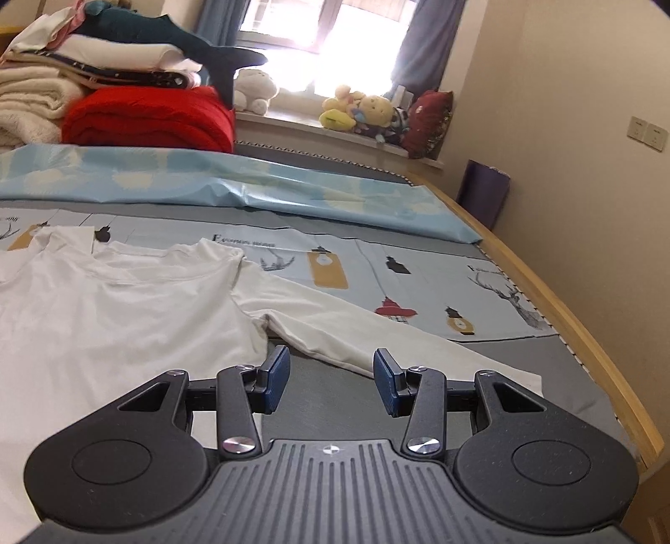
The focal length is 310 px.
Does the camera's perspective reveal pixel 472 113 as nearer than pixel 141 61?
No

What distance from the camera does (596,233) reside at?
833 millimetres

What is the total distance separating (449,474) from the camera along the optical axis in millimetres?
48

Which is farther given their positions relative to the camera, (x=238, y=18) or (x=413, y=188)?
(x=238, y=18)

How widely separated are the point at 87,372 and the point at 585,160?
1.509m

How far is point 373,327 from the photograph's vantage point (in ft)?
1.557

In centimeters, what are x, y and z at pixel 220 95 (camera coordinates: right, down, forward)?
(-39.5, -65.1, 91.0)

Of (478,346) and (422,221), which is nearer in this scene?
(478,346)

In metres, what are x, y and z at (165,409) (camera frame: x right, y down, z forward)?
(-0.042, 0.032, 0.066)

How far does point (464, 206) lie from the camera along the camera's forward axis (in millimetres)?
1340

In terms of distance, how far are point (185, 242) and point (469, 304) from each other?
581 millimetres

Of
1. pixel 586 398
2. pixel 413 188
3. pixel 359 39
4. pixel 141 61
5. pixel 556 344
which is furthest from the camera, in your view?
pixel 359 39

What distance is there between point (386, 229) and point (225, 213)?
1.393 ft

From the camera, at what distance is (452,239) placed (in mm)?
905

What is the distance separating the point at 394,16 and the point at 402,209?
5.994 feet

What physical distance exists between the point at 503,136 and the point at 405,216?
3.011ft

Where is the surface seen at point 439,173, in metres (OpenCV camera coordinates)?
(0.554, -0.560, 1.499)

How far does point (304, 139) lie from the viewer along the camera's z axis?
1.332m

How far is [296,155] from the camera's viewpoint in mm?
1318

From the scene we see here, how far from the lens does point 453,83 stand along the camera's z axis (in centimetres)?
132.5

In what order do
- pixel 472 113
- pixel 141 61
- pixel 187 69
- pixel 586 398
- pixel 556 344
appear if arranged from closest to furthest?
pixel 586 398 → pixel 556 344 → pixel 141 61 → pixel 187 69 → pixel 472 113

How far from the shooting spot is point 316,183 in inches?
36.74

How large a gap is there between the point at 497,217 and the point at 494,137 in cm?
45.1
